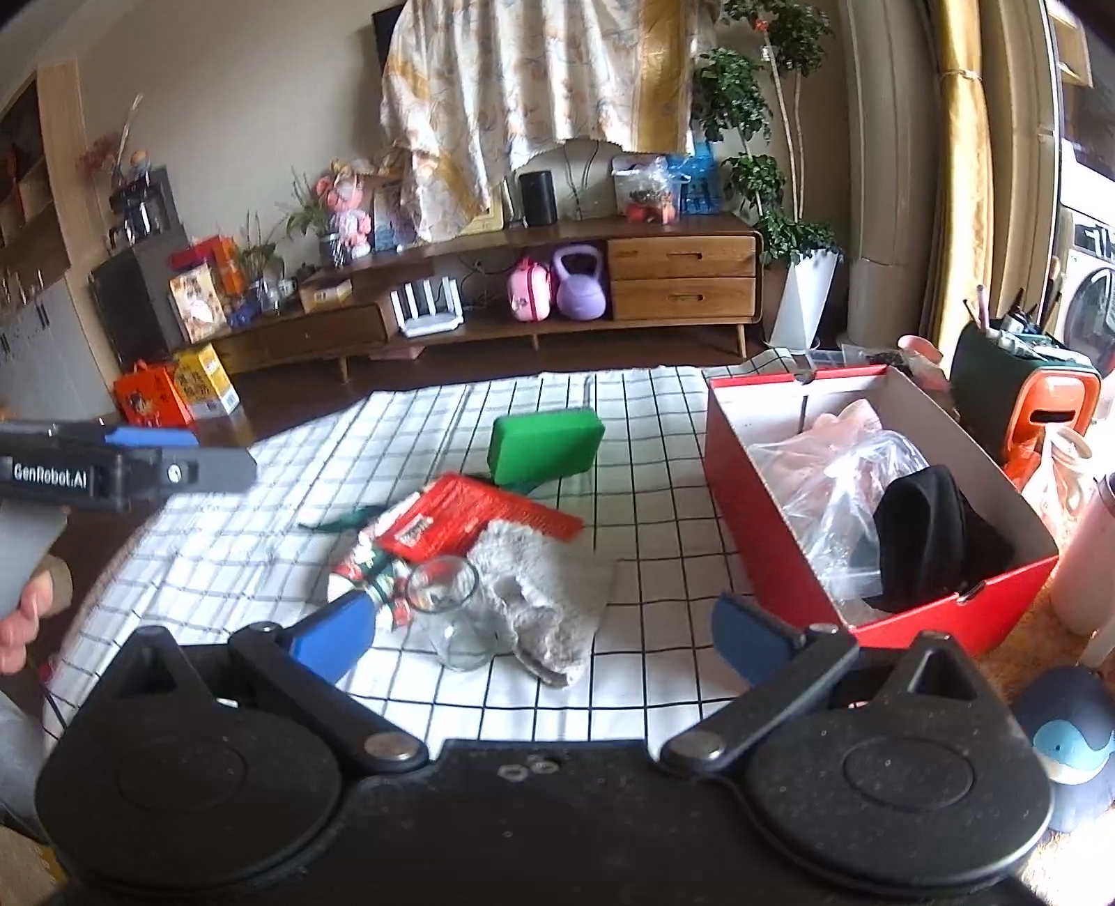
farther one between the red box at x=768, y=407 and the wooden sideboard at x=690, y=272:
The wooden sideboard.
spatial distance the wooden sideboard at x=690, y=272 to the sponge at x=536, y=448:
1.369 m.
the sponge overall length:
0.113 m.
